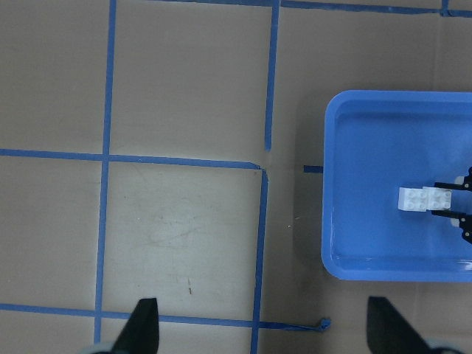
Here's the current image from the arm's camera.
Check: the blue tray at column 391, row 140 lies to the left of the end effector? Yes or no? No
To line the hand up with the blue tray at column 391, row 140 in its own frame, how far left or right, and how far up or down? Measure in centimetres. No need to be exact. Right 21 centimetres; up 7 centimetres
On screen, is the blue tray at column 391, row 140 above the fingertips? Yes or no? Yes
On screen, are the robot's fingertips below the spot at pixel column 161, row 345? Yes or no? No
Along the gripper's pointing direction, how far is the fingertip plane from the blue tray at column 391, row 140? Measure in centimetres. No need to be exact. About 36 centimetres
